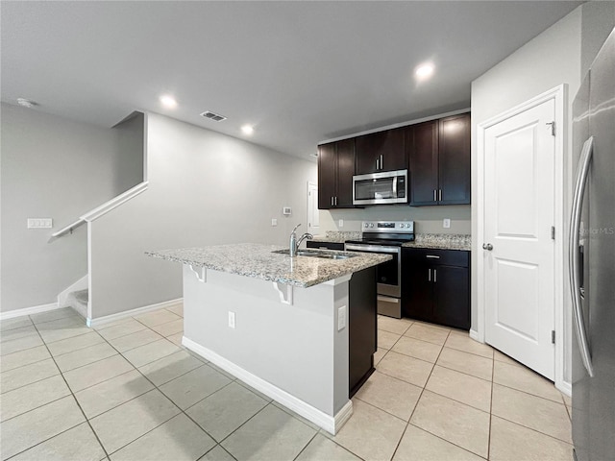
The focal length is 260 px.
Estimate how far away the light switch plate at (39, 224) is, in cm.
338.2
